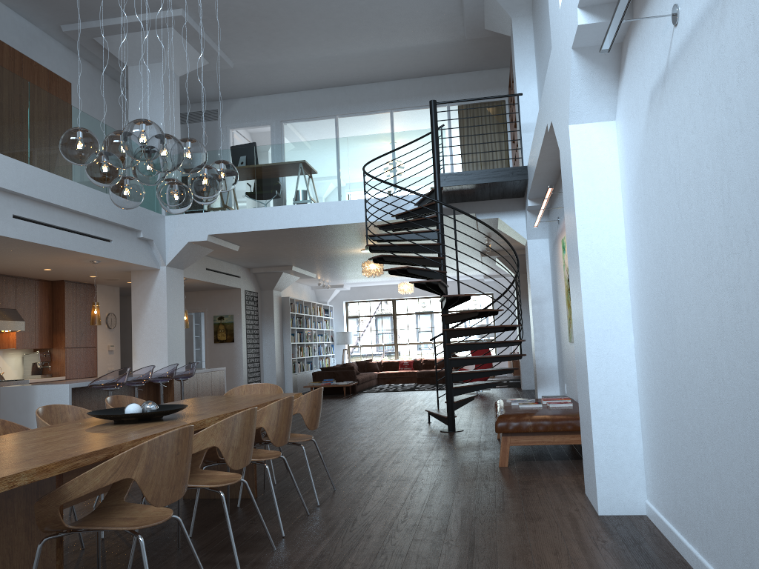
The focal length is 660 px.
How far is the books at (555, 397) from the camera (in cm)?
714.2
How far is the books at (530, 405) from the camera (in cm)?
657.6
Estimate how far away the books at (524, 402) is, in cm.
684.6
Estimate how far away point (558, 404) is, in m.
6.487
